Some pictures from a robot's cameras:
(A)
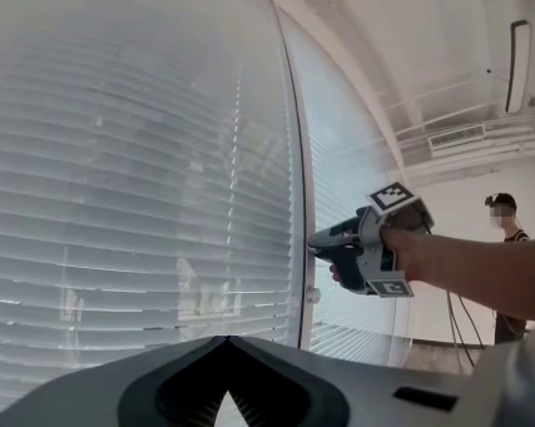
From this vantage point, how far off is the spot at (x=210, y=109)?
0.287 m
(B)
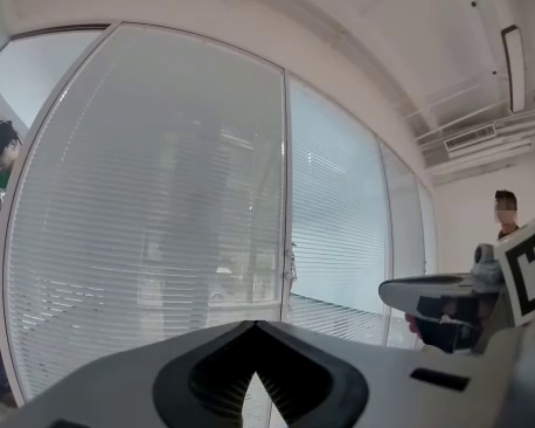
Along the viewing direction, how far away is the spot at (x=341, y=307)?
0.836 m
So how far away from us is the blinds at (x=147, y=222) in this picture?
0.487 m
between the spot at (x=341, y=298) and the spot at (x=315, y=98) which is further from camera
The spot at (x=315, y=98)
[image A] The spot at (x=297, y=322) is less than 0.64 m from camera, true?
Yes
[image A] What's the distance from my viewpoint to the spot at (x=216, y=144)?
0.278 m
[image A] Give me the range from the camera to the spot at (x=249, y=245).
0.283 m
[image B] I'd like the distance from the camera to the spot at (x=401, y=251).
1.344 m
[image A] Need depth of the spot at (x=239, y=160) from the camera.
0.304 m
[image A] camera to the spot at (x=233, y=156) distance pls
0.299 m
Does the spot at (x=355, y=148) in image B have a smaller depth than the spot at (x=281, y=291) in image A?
No
